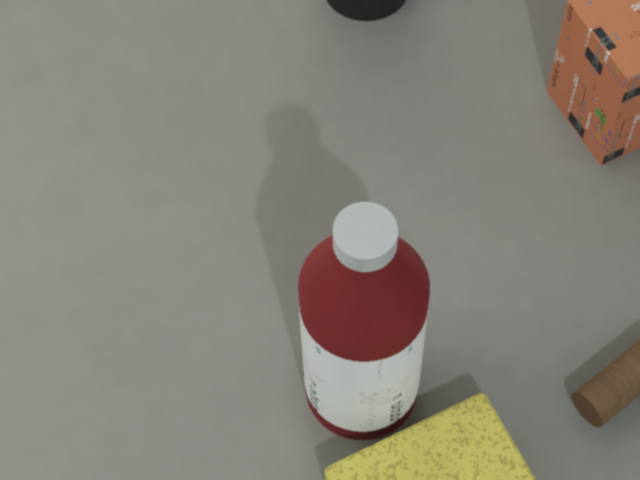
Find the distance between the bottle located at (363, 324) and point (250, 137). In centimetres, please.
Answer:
25.6
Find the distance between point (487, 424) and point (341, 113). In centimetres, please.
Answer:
24.1
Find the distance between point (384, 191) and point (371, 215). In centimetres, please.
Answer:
22.9
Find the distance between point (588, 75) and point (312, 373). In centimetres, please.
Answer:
25.6
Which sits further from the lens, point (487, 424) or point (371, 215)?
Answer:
point (487, 424)
